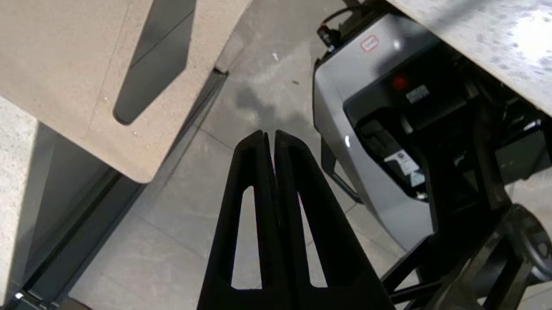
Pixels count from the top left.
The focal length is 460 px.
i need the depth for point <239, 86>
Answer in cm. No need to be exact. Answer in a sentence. In camera coordinates, point <239, 86> has a depth of 127 cm.
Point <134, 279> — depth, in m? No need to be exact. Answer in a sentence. Seen from the camera, point <134, 279> lies at a depth of 2.05 m.
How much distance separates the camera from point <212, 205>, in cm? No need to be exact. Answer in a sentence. From where the picture was taken, point <212, 205> is about 159 cm away.
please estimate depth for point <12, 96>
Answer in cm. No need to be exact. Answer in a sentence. From the viewpoint of this photo, point <12, 96> is 36 cm away.
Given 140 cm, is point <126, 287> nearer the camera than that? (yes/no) no
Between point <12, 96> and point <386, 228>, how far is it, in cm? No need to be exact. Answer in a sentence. The estimated distance from point <12, 96> to point <386, 228> is 89 cm.
